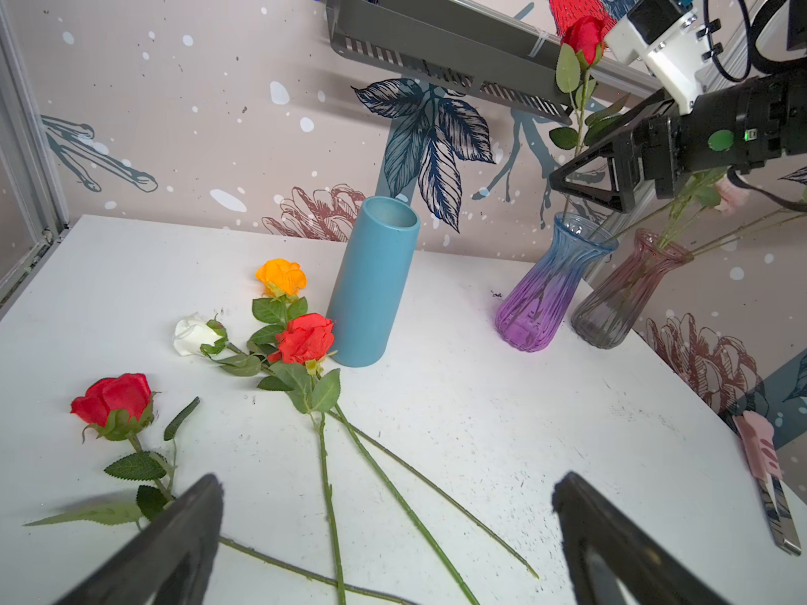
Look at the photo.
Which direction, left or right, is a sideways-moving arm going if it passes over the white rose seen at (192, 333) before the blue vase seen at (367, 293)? right
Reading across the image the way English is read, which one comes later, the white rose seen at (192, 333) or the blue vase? the blue vase
